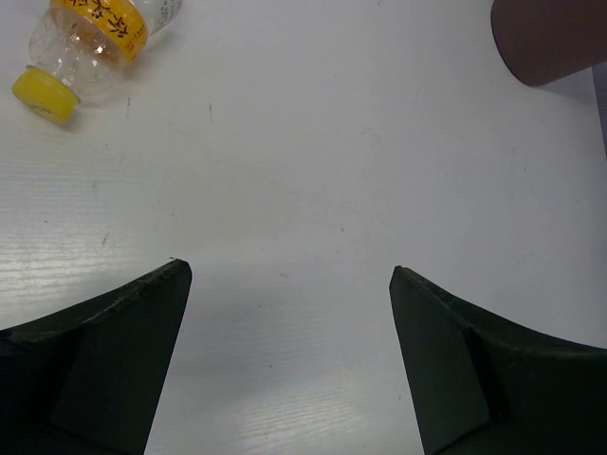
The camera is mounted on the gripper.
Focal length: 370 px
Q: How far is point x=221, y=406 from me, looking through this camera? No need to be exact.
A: Approximately 29 cm.
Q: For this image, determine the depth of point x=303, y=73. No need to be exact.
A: Approximately 37 cm.
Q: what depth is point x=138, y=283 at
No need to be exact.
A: Approximately 12 cm.
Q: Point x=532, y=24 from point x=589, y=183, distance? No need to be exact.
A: Approximately 30 cm.
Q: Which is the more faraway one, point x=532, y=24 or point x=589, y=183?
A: Point x=589, y=183.
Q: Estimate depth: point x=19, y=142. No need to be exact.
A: Approximately 25 cm.
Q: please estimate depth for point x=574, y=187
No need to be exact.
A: Approximately 60 cm.
